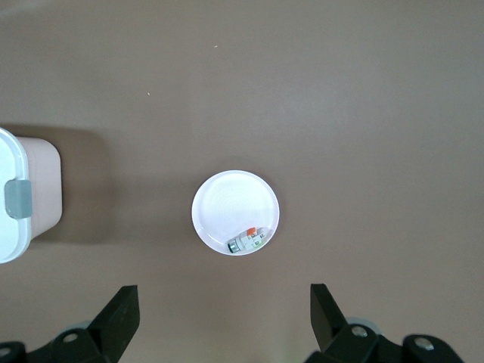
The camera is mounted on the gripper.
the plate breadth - 19 centimeters
